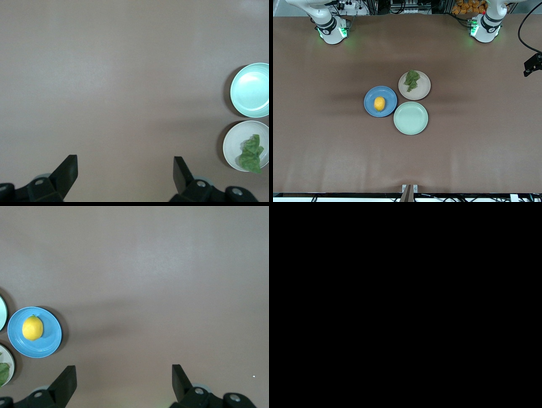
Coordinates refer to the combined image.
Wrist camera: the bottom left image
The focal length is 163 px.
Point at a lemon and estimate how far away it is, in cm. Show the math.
Location: (32, 328)
Endpoints: (24, 320), (40, 336)
Apparent size = √((40 - 24)² + (336 - 320)²) = 23 px
Real size ≈ 7.5 cm
Depth = focal length × real size / apparent size = 163 × 7.5 / 23 = 53.2 cm
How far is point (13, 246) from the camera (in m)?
0.569
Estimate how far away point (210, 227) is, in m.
0.564
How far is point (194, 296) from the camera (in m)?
0.602
